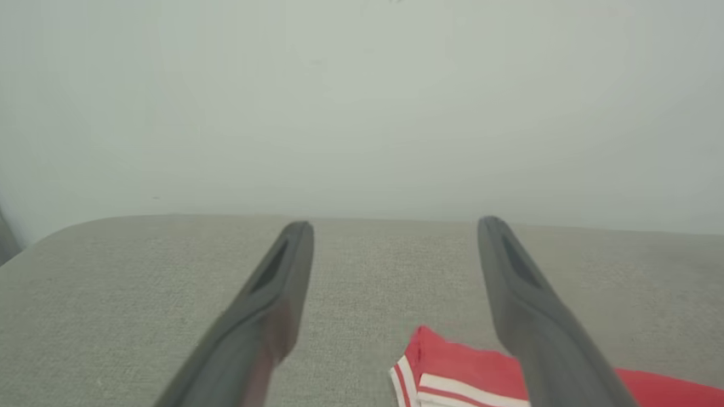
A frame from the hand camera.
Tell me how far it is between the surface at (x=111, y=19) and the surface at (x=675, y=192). approx. 0.933 m
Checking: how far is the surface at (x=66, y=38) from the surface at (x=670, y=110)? approx. 0.919 m
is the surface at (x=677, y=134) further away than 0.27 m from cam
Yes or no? yes
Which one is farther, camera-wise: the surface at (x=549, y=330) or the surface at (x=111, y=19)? the surface at (x=111, y=19)
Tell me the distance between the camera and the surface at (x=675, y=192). approx. 0.668 m
